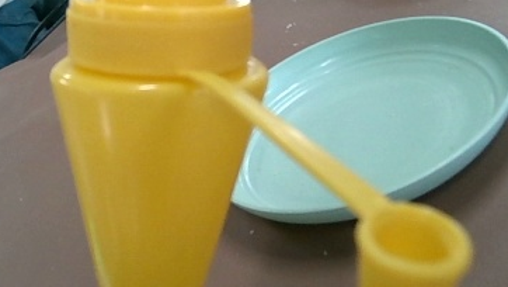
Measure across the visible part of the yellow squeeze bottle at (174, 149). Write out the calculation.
Real span ≈ 3.4 cm
Opposite edges: (61, 120), (239, 166)
Apparent span = √((239 − 61)² + (166 − 120)²) = 184 px
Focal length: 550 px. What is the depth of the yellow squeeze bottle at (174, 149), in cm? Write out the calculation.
Distance = focal length × real span / apparent span = 550 × 3.4 / 184 = 10.2 cm
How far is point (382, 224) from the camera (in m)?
0.072
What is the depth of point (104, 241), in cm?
10.5
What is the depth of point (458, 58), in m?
0.353
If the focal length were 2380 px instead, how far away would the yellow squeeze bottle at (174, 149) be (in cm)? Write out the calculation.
Distance = focal length × real span / apparent span = 2380 × 3.4 / 184 = 44.0 cm
